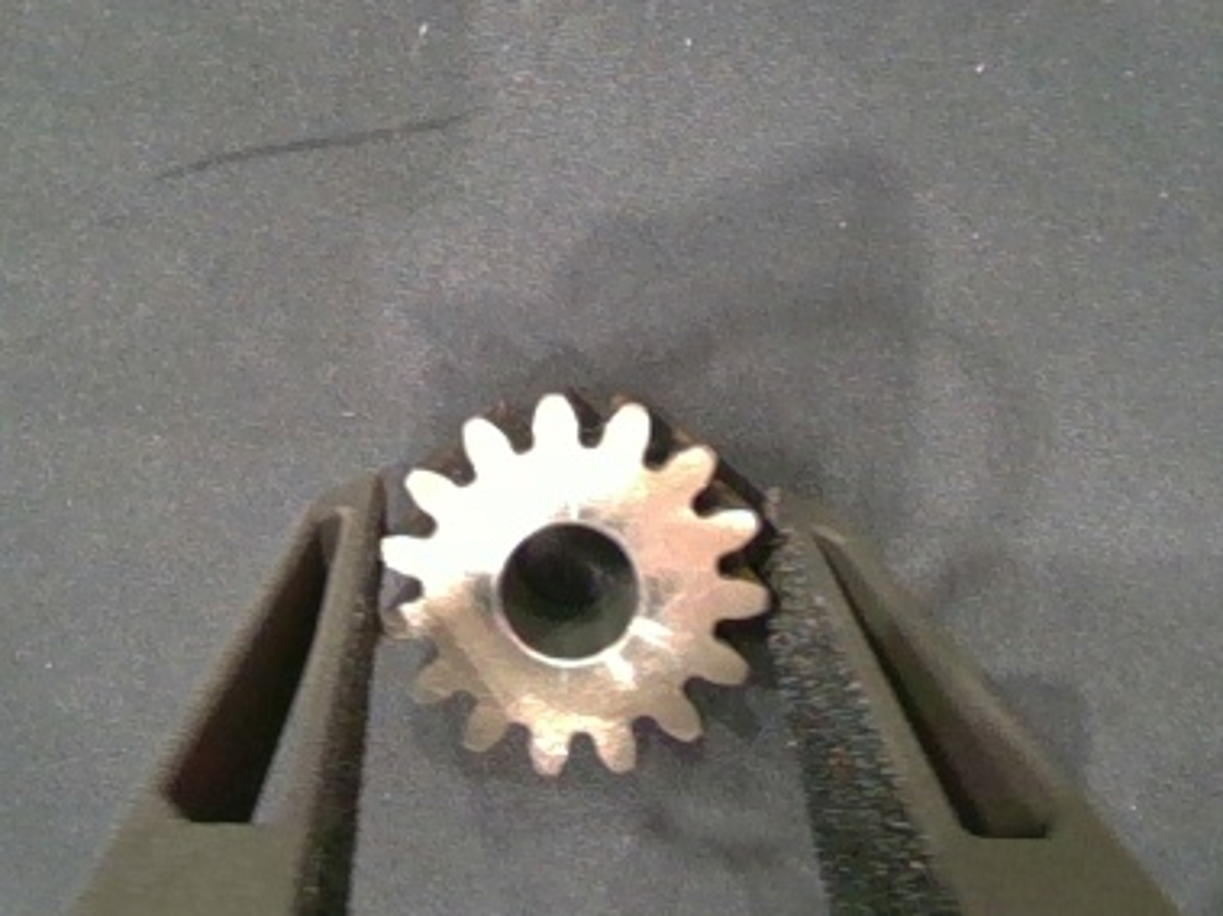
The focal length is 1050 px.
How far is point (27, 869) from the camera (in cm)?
15.2
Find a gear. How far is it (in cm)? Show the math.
Position in the image: (572, 601)
Edges: (552, 395), (597, 756)
Apparent span = sqrt((597 - 552)^2 + (756 - 395)^2) = 364 px
True span ≈ 4.2 cm
Depth = focal length * true span / apparent span = 1050 * 4.2 / 364 = 12.1 cm
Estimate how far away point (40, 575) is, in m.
0.14
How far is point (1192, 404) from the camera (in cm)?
12.6
